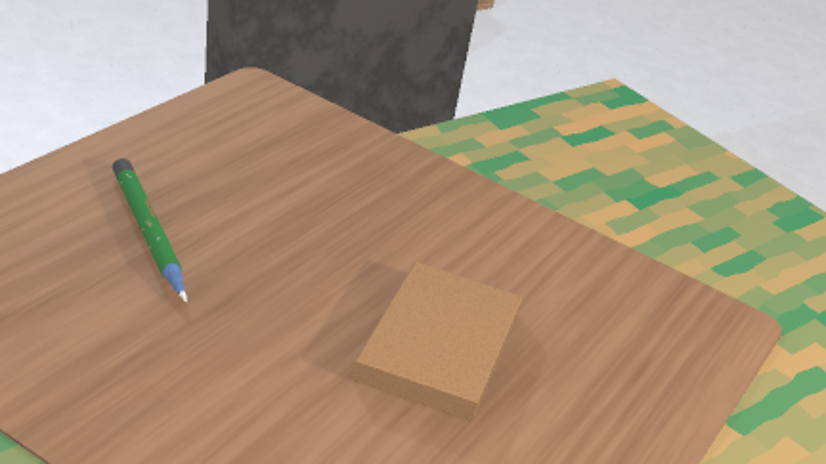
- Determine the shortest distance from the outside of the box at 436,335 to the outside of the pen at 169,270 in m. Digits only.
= 0.09
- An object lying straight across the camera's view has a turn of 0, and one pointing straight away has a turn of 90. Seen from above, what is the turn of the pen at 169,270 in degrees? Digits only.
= 64
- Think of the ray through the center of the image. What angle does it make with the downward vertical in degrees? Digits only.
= 56
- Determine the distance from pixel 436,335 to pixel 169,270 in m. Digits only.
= 0.14
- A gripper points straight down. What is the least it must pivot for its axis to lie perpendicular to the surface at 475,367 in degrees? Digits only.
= 0
